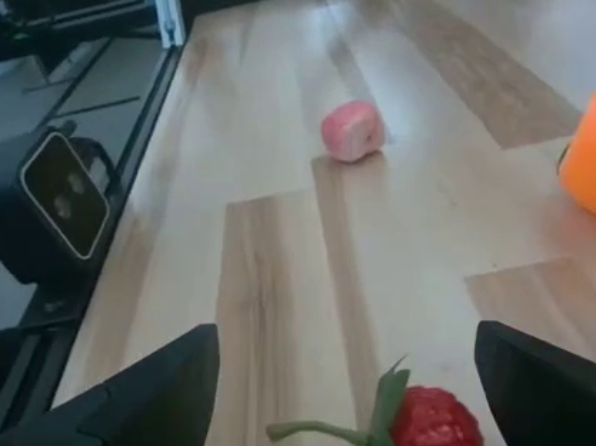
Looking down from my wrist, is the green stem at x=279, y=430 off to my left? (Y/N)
Y.
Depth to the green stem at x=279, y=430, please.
12.4 centimetres.
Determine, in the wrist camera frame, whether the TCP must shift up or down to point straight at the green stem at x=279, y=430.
Down.
